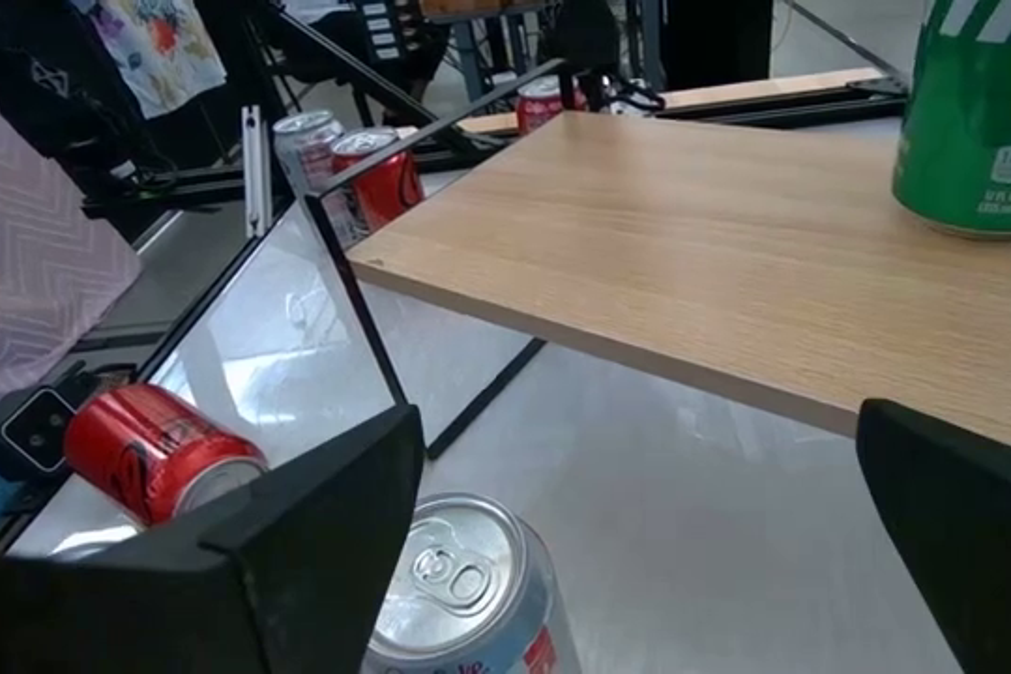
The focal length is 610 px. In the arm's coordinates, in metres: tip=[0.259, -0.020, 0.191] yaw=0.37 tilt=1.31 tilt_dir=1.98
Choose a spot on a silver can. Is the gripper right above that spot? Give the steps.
Silver can: at (470, 618)
Spot straight below the gripper: (658, 600)
Gap right in the image ≈ -0.052 m
Gap up in the image ≈ 0.014 m, ignoring height (the point only appears below the landing spot because of the viewpoint)
Image right, in the arm's axes = (cos(yaw), sin(yaw)) = (cos(0.37), sin(0.37)) = (0.932, 0.362)
Image up, in the arm's axes = (-sin(yaw), cos(yaw)) = (-0.362, 0.932)
Move = gap right · image right + gap up · image up = -0.052 · (0.932, 0.362) + 0.014 · (-0.362, 0.932) = (-0.054, -0.006) m
New position = tip + move = (0.259, -0.020) + (-0.054, -0.006) = (0.205, -0.026) m
Distance to move = √((-0.054)² + (-0.006)²) = 0.054 m
Lined up (within 0.02 m)? 0.054 ≥ 0.02, so no
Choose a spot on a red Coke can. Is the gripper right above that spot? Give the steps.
Red Coke can: at (150, 452)
Spot straight below the gripper: (658, 600)
Gap right in the image ≈ -0.257 m
Gap up in the image ≈ 0.144 m
Image right, in the arm's axes = (cos(yaw), sin(yaw)) = (cos(0.37), sin(0.37)) = (0.932, 0.362)
Image up, in the arm's axes = (-sin(yaw), cos(yaw)) = (-0.362, 0.932)
Move = gap right · image right + gap up · image up = -0.257 · (0.932, 0.362) + 0.144 · (-0.362, 0.932) = (-0.292, 0.041) m
New position = tip + move = (0.259, -0.020) + (-0.292, 0.041) = (-0.033, 0.021) m
Distance to move = √((-0.292)² + 0.041²) = 0.295 m
Lined up (within 0.02 m)? 0.295 ≥ 0.02, so no
